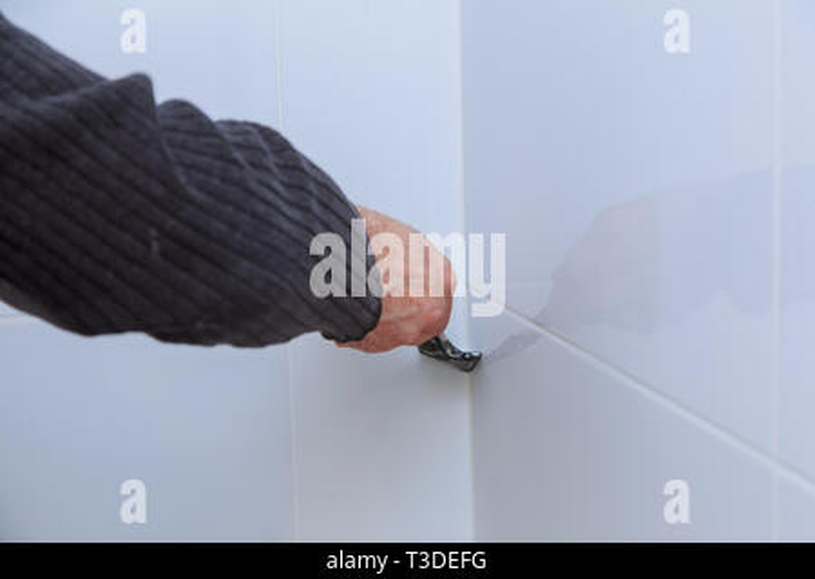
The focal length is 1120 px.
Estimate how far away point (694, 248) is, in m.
0.610
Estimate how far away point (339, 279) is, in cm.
63.5
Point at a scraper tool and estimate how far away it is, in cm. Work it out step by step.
Position in the image: (450, 353)
Edge pixels: (422, 344), (477, 364)
Size in pixels = sqrt((477 - 422)^2 + (364 - 344)^2) = 59 px
Real size ≈ 4.8 cm
Depth = focal length * real size / size in pixels = 1120 * 4.8 / 59 = 91.1 cm
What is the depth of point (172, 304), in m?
0.582
